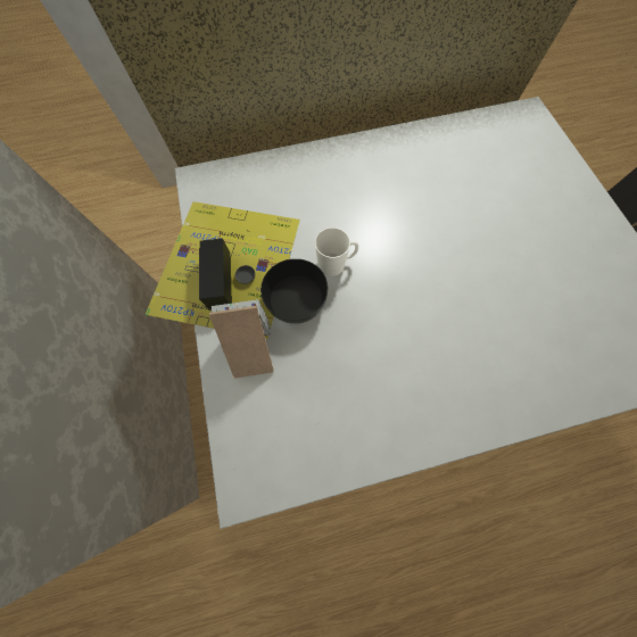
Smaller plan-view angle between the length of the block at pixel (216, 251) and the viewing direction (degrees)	6
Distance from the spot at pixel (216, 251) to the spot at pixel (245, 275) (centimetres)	9.4
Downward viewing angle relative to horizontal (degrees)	70
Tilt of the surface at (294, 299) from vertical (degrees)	90
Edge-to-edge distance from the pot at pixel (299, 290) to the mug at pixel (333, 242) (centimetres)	1.5
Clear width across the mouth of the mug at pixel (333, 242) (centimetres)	8.1
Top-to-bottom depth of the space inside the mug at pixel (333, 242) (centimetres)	10.4
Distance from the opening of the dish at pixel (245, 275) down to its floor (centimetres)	1.3
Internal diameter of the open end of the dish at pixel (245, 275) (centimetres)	5.0
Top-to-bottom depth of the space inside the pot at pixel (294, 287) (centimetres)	6.3
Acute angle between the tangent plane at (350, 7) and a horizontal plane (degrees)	90
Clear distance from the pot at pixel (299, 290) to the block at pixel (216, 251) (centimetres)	8.6
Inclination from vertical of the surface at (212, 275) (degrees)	90
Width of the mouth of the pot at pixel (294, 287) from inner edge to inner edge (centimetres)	15.8
